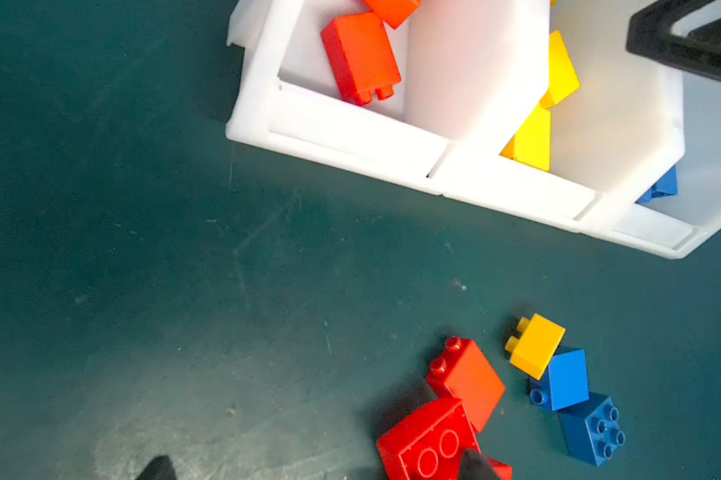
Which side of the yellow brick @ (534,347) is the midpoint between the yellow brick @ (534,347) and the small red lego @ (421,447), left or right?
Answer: Left.
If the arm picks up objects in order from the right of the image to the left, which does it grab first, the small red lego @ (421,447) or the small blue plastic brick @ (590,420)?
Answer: The small blue plastic brick.
